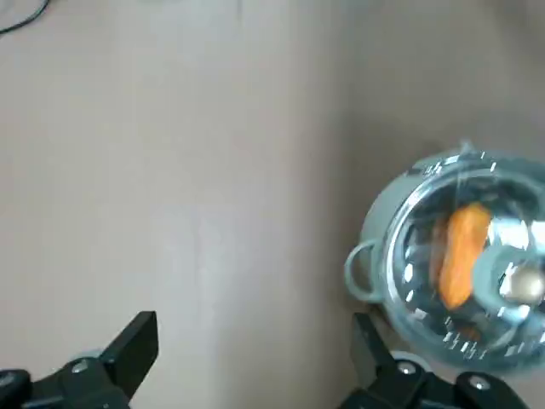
Left of the end effector or right of it, where's the lid seen at (462, 262)?
right
What's the approach-axis offset to the lid seen at (462, 262) from the fingertips? In cm, please.
25.3 cm
